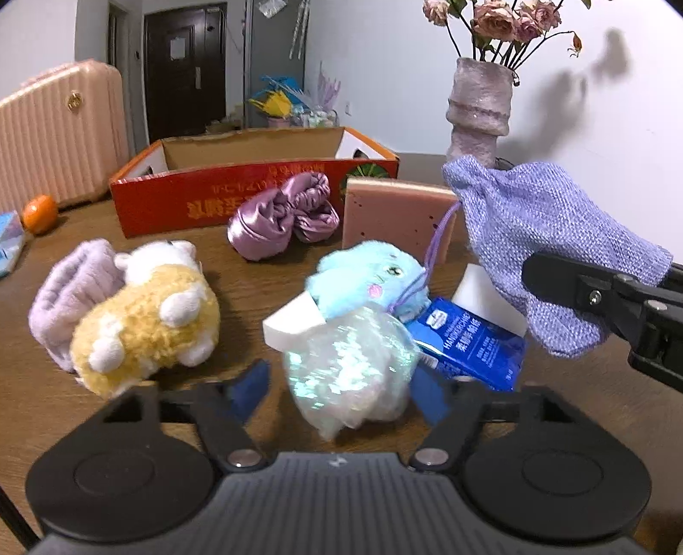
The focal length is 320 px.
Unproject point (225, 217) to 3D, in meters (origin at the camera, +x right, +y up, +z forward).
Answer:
(-0.129, 0.067, 0.335)

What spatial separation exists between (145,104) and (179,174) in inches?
186.13

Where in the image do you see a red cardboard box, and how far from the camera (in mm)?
(205, 191), 310 mm

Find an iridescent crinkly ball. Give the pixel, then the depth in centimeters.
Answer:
(350, 368), 12.8 centimeters

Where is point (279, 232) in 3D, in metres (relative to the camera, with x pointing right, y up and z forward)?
(-0.051, 0.038, 0.262)

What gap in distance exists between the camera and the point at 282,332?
0.630ft

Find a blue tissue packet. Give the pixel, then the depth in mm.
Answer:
[466, 342], 181 mm

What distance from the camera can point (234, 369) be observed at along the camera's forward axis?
0.616ft

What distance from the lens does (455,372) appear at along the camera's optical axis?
17.1 centimetres

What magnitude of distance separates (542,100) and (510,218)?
720 mm

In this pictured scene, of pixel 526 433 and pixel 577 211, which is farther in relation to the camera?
pixel 577 211

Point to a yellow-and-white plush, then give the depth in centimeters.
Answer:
[148,325], 15.0 centimeters

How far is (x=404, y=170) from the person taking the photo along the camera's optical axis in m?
0.56

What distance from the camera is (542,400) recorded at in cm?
7.8

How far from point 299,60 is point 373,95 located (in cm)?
159.0

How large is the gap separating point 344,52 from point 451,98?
1.52m

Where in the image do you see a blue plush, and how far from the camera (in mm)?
(367,278), 214 mm

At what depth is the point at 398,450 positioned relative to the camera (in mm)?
151

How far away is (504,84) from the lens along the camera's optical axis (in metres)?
0.48

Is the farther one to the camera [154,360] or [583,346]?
[154,360]

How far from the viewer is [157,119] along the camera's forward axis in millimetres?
3658

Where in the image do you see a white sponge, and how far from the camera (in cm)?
(290,325), 19.5 cm

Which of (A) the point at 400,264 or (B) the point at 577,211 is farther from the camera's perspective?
(A) the point at 400,264
